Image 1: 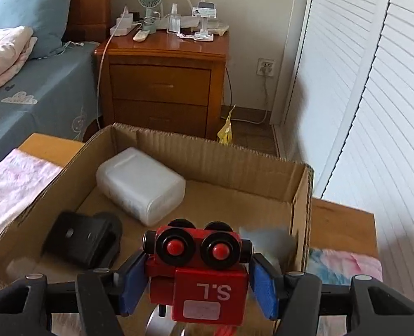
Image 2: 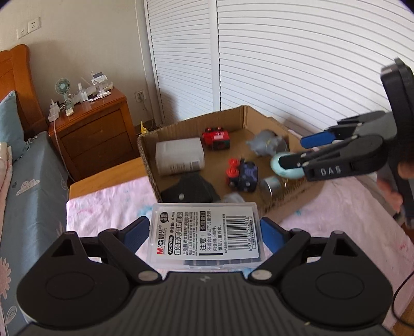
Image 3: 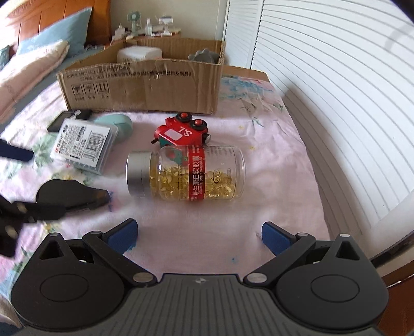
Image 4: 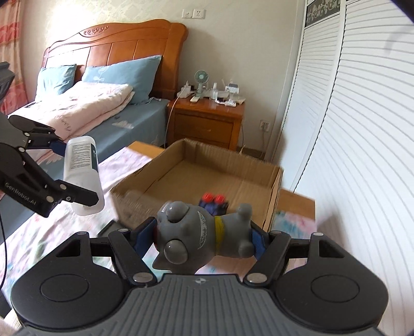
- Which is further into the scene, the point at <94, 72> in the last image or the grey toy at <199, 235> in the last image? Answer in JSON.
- {"result": "point at <94, 72> in the last image"}
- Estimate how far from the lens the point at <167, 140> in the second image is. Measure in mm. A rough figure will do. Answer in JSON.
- {"result_mm": 383}
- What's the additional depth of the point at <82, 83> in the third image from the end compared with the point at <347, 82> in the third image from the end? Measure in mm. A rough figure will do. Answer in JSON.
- {"result_mm": 670}
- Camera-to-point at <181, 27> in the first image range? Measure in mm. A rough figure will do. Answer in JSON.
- {"result_mm": 1188}
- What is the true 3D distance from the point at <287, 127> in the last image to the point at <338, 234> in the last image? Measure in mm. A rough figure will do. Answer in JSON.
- {"result_mm": 1020}
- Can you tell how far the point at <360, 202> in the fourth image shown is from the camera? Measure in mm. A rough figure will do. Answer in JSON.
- {"result_mm": 332}
